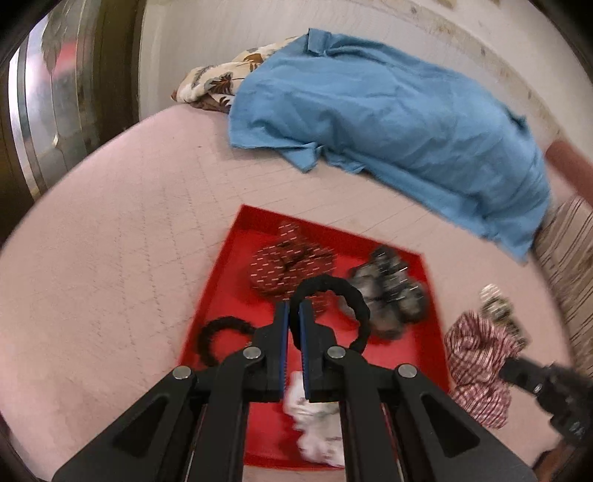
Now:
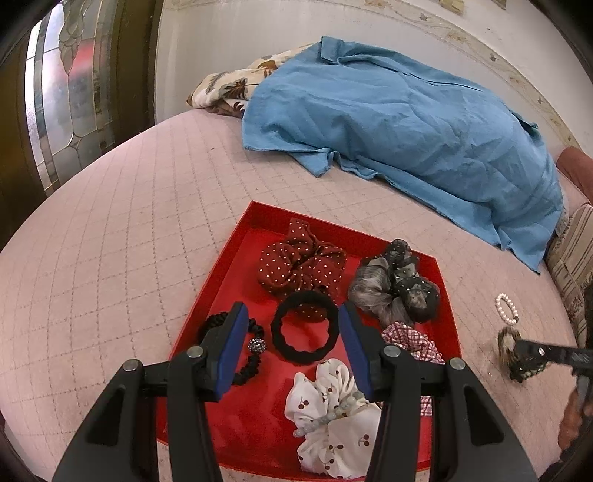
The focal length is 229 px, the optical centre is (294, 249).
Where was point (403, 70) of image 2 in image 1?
[390, 62]
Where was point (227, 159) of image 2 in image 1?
[214, 158]
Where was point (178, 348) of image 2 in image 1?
[186, 354]
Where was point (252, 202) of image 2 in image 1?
[242, 206]
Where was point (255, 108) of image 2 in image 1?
[241, 104]
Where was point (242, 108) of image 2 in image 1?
[228, 103]
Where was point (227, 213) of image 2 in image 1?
[217, 214]
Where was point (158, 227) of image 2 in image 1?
[149, 232]
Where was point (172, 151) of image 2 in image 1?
[158, 151]
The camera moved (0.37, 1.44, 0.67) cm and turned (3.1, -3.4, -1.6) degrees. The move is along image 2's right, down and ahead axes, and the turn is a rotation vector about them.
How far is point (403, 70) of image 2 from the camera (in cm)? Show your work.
In image 1: (390, 62)
Lens distortion: too large to triangulate
Depth by eye ≈ 47.8 cm
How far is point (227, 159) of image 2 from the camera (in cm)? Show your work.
In image 1: (214, 158)
Lens distortion: too large to triangulate
Depth by eye ≈ 37.8 cm
